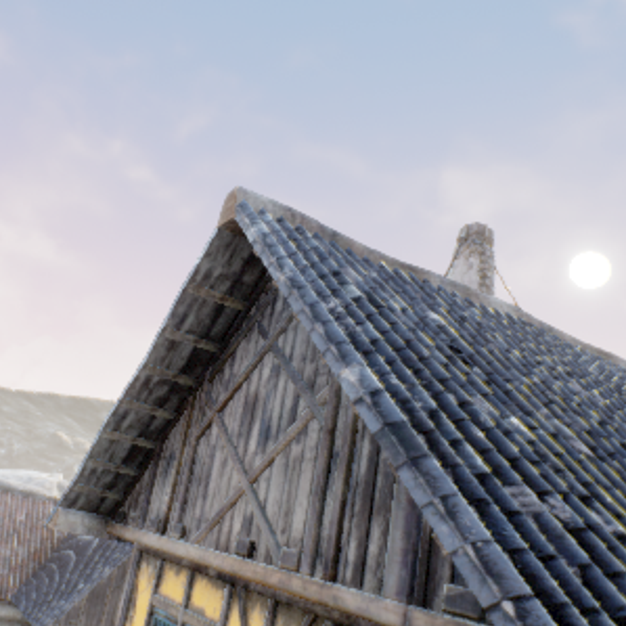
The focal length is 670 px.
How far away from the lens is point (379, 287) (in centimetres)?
556

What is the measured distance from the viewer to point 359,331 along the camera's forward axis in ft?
13.1

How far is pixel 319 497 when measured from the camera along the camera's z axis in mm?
4456

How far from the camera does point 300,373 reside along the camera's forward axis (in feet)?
17.2

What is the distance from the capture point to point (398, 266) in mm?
6559

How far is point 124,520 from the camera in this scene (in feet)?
24.4

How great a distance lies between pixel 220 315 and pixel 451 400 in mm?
3170

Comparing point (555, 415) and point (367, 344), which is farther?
point (555, 415)

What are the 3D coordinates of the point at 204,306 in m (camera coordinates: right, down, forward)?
(-1.06, -0.05, 6.29)

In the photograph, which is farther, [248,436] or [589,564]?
[248,436]

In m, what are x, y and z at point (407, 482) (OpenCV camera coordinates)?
(0.38, 0.72, 2.88)

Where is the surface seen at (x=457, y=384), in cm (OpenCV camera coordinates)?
(86, 44, 421)

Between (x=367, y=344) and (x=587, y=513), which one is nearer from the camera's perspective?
(x=587, y=513)

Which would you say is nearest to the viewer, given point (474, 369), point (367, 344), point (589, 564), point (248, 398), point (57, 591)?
point (589, 564)

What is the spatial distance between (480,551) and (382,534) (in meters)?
1.50

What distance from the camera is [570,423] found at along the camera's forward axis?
463cm

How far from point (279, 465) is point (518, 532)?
2.50m

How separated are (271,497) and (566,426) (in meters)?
2.12

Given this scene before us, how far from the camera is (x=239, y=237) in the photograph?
594cm

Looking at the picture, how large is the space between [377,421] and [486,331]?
3.13 meters

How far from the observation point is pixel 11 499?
22.4 meters

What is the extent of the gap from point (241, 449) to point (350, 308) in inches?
74.4

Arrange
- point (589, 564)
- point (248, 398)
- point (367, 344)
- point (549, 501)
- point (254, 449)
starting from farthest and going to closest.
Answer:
point (248, 398), point (254, 449), point (367, 344), point (549, 501), point (589, 564)
